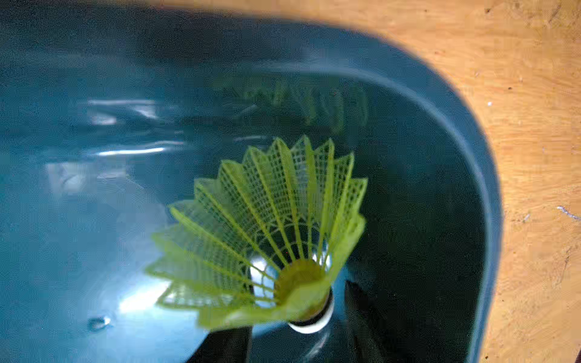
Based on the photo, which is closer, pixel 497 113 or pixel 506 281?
pixel 497 113

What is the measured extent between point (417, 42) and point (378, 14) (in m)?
0.027

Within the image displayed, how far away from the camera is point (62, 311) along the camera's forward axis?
0.077 m

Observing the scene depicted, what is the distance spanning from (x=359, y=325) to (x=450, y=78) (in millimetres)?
130

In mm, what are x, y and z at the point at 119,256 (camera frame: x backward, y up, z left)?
(-79, -28, 67)

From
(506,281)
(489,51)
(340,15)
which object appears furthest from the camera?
(506,281)

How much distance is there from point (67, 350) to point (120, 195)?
64 millimetres

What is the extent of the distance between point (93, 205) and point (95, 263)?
22 mm

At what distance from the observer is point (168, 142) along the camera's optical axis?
76mm

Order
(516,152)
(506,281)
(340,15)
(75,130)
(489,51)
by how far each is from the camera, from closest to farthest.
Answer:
(75,130) < (340,15) < (489,51) < (516,152) < (506,281)

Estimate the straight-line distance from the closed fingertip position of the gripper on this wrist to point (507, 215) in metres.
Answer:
0.190

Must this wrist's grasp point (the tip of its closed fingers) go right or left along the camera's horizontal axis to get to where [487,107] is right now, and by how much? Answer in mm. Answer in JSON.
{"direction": "right", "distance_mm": 125}

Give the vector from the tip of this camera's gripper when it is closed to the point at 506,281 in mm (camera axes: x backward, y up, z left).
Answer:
(-94, -37, -199)

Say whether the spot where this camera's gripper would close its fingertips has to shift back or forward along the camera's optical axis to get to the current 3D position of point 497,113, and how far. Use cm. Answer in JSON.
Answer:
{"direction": "forward", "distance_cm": 4.0}

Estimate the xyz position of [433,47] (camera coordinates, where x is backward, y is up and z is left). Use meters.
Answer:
(-0.108, 0.066, -0.075)

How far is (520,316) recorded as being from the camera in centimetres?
21.6

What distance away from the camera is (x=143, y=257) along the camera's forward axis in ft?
0.269

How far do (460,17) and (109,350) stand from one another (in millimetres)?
226

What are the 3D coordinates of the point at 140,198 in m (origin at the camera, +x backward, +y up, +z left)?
(-0.077, -0.006, 0.057)

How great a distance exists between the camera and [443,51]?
11.1cm

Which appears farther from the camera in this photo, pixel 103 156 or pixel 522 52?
pixel 522 52

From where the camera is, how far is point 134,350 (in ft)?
0.293

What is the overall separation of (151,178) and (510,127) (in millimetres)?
219

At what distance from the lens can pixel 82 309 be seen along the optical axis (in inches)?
3.12

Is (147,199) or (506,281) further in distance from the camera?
(506,281)

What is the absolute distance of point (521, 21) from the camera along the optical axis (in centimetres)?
12.4

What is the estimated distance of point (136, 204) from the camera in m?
0.077
